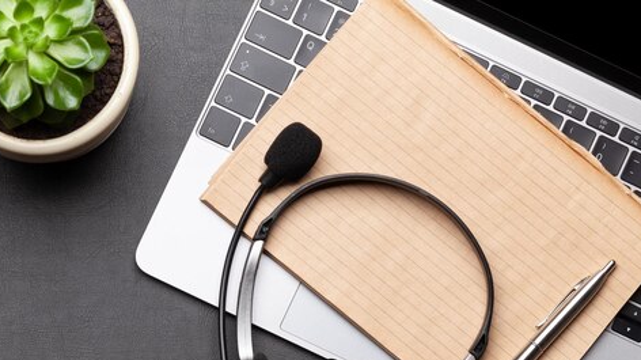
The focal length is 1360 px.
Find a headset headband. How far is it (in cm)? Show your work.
Position in the image: (249, 296)
Edges: (238, 329), (493, 288)
Span in pixels = √((493 - 238)² + (329 - 288)²) = 258 px
Physical span ≈ 13.6 cm
Depth = focal length · physical span / span in pixels = 1360 · 13.6 / 258 = 71.7 cm
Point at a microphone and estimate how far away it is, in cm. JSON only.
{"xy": [277, 171], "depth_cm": 72.4}
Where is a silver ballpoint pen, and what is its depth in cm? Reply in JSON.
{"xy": [527, 355], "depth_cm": 72.2}
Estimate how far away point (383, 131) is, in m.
0.74
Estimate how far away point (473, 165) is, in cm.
74.1
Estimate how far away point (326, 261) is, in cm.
73.5
